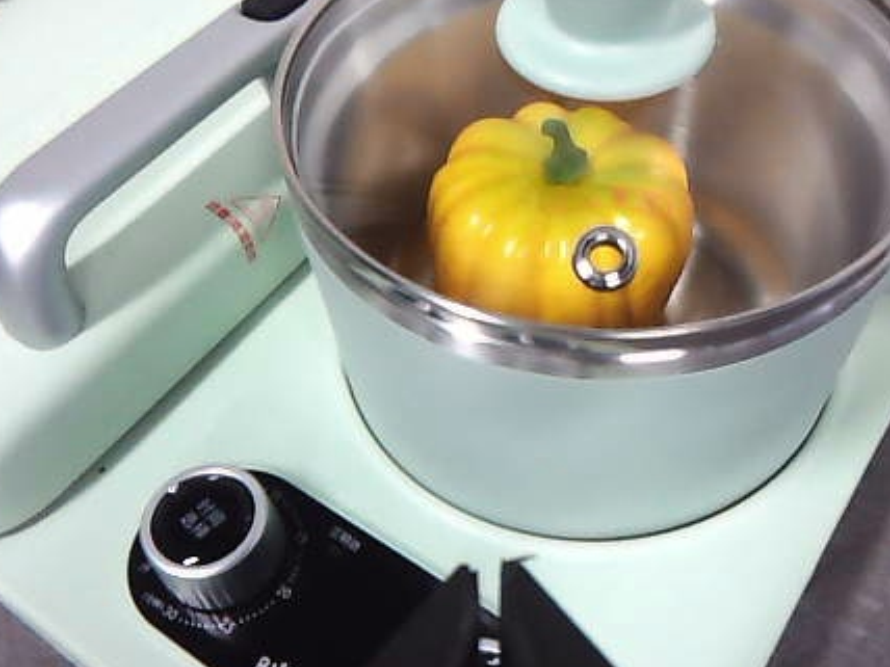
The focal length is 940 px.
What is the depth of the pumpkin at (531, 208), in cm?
27.2
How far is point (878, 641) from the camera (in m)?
0.294
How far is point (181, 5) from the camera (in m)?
0.348
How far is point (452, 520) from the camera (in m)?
0.264
